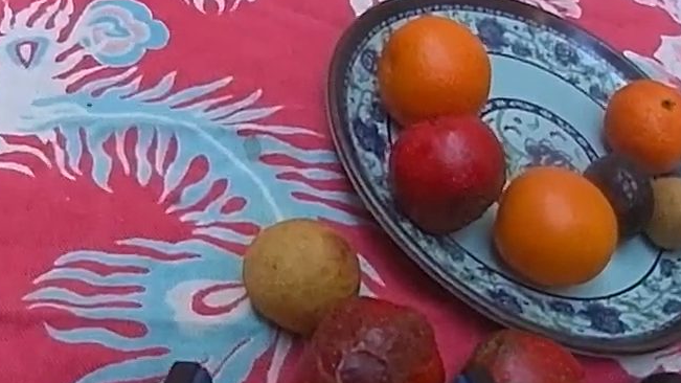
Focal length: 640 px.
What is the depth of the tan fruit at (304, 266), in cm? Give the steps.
True size ≈ 2.5 cm
Edge pixels: (254, 309), (340, 236)
Size in the image = sqrt((340 - 254)^2 + (309 - 236)^2) = 113 px
Distance from the camera = focal length * true size / size in the image = 640 * 2.5 / 113 = 14.2 cm
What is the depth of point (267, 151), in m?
0.181
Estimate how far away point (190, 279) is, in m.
0.152
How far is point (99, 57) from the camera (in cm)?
18.8
